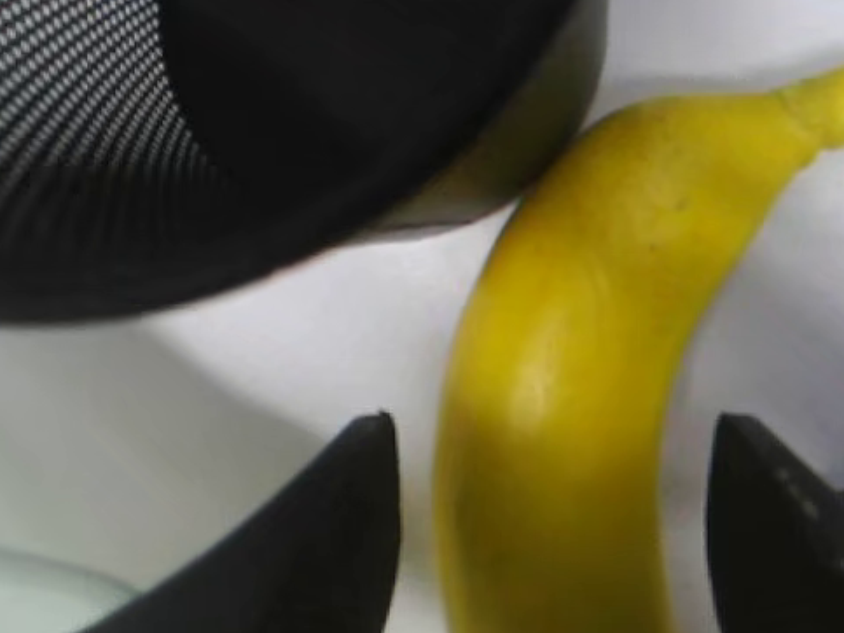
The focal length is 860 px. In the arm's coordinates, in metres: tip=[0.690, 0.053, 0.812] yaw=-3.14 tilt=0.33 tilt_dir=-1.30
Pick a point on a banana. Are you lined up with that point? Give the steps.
Banana: at (588, 348)
Going straight down, the gripper lands at: (553, 498)
Offset right in the image ≈ 0.005 m
Offset up in the image ≈ 0.020 m
Image right, in the arm's axes = (cos(yaw), sin(yaw)) = (cos(-3.14), sin(-3.14)) = (-1.000, -0.002)
Image up, in the arm's axes = (-sin(yaw), cos(yaw)) = (0.002, -1.000)
Move = offset right × image right + offset up × image up = 0.005 × (-1.000, -0.002) + 0.020 × (0.002, -1.000) = (-0.005, -0.020) m
Target = tip + move = (0.690, 0.053) + (-0.005, -0.020) = (0.685, 0.033) m
Length of the move = √((-0.005)² + (-0.020)²) = 0.021 m
Lined up (within 0.02 m)? 0.021 ≥ 0.02, so no
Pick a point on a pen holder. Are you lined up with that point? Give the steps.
Pen holder: at (238, 49)
Going straight down, the gripper lands at: (553, 498)
Offset right in the image ≈ -0.057 m
Offset up in the image ≈ 0.067 m
Image right, in the arm's axes = (cos(yaw), sin(yaw)) = (cos(-3.14), sin(-3.14)) = (-1.000, -0.002)
Image up, in the arm's axes = (-sin(yaw), cos(yaw)) = (0.002, -1.000)
Move = offset right × image right + offset up × image up = -0.057 × (-1.000, -0.002) + 0.067 × (0.002, -1.000) = (0.057, -0.067) m
Target = tip + move = (0.690, 0.053) + (0.057, -0.067) = (0.747, -0.014) m
Length of the move = √(0.057² + (-0.067)²) = 0.088 m
Lined up (within 0.02 m)? 0.088 ≥ 0.02, so no
